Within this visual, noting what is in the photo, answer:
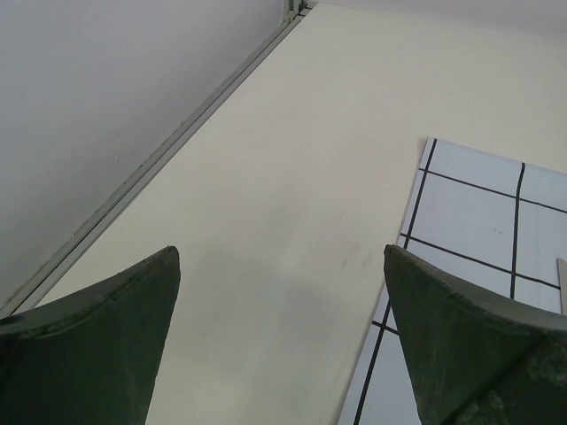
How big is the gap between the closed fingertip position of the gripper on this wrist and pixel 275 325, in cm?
11.6

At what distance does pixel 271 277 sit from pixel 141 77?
0.851 feet

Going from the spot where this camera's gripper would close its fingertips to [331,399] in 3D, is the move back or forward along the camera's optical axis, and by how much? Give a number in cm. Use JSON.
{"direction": "forward", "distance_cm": 6.8}

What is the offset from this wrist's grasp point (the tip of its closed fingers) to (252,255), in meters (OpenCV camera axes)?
(-0.026, 0.016, 0.133)

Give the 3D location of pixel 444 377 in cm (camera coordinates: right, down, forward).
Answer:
(4.4, 4.6, 9.5)

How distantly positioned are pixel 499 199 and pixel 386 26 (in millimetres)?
341

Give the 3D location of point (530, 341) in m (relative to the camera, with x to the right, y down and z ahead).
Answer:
(0.044, 0.023, 0.061)

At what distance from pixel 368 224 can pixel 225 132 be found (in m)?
0.184

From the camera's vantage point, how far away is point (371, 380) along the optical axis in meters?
0.224

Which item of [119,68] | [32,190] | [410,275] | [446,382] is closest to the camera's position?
[446,382]

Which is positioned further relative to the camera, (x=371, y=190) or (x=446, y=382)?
(x=371, y=190)

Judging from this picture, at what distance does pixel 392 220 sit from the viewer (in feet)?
0.984

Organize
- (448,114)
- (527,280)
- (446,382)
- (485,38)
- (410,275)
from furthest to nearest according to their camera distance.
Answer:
(485,38), (448,114), (527,280), (410,275), (446,382)

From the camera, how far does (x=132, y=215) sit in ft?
1.009

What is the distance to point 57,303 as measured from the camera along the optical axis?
0.088 meters

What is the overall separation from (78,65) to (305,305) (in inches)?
11.09

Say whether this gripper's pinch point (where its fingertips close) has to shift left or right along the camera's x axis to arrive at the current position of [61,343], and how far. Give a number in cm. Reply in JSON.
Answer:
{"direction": "left", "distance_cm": 4.5}

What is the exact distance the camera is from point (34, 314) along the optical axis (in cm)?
8.0

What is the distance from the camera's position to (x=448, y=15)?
20.41 inches

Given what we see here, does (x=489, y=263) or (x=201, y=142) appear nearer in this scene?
(x=489, y=263)

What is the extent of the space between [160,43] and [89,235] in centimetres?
21.8

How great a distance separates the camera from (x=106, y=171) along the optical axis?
0.362m

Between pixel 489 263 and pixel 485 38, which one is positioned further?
pixel 485 38

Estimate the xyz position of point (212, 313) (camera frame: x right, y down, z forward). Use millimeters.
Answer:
(-54, 74, 253)

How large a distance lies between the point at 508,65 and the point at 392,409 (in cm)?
45.2

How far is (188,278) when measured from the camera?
270 mm

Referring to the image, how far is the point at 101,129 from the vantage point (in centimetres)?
34.1
